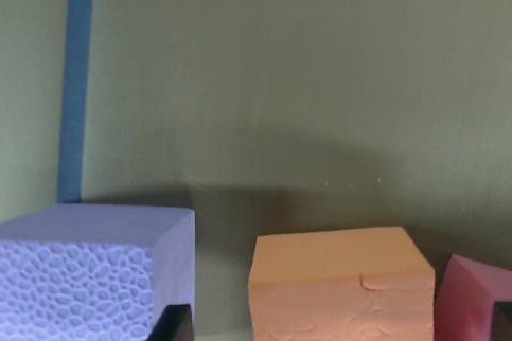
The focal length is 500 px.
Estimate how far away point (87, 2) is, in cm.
19.7
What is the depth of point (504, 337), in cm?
13.3
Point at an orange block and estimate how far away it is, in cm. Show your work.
Pixel: (341, 299)
Opposite edges: (255, 340), (432, 333)
Apparent span = √((432 - 255)² + (340 - 333)²) = 177 px
Physical span ≈ 5.7 cm
Distance = focal length × physical span / apparent span = 500 × 5.7 / 177 = 16.1 cm
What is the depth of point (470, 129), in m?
0.207
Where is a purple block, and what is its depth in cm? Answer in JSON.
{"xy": [68, 283], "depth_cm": 15.1}
